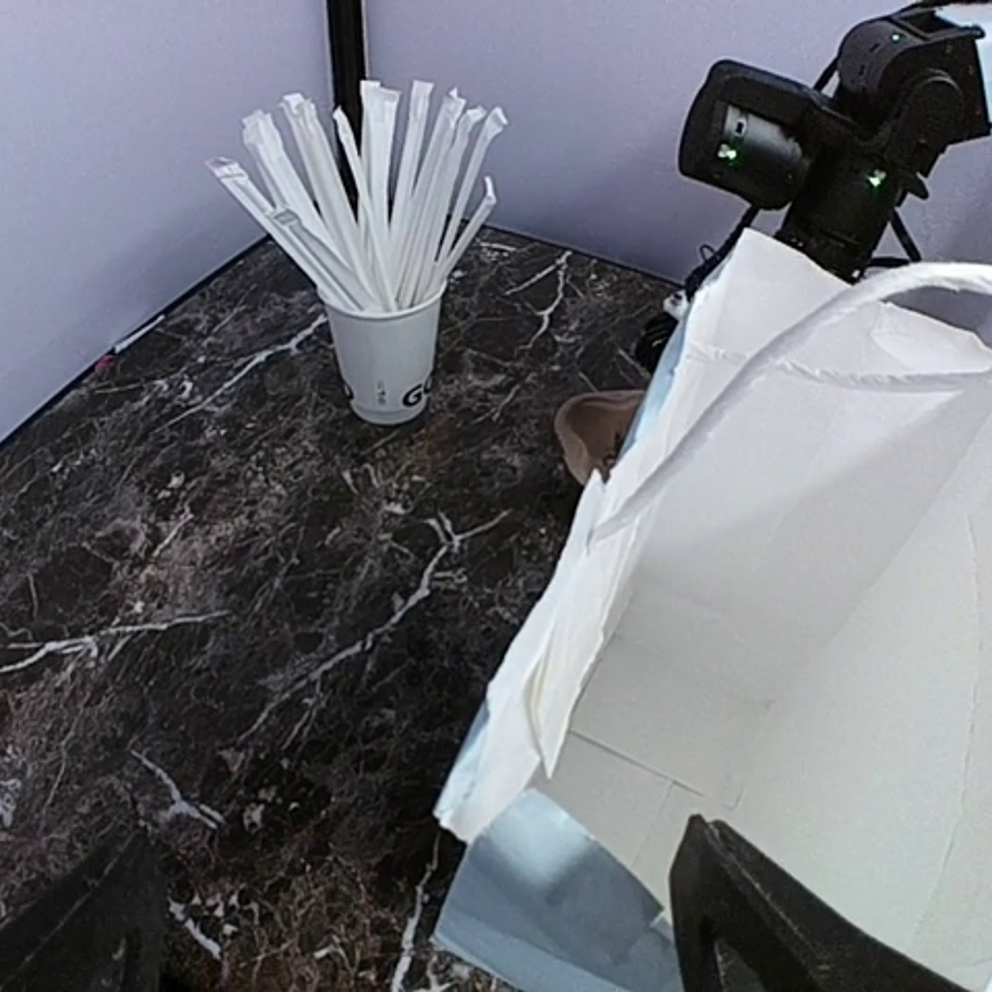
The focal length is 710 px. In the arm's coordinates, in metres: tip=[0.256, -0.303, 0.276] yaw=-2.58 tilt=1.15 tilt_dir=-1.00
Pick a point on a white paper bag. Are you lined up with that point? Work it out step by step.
White paper bag: pixel (800, 635)
Going straight down, the gripper lands at: (428, 978)
Error right in the picture ≈ 0.193 m
Error up in the picture ≈ 0.140 m
Picture right, in the arm's axes = (cos(yaw), sin(yaw)) = (cos(-2.58), sin(-2.58)) = (-0.846, -0.533)
Picture up, in the arm's axes = (-sin(yaw), cos(yaw)) = (0.533, -0.846)
Move = error right * picture right + error up * picture up = 0.193 * (-0.846, -0.533) + 0.140 * (0.533, -0.846) = (-0.089, -0.221) m
Target = tip + move = (0.256, -0.303) + (-0.089, -0.221) = (0.167, -0.524) m
Length of the move = sqrt((-0.089)^2 + (-0.221)^2) = 0.238 m
Lined up (within 0.02 m)? 0.238 >= 0.02, so no
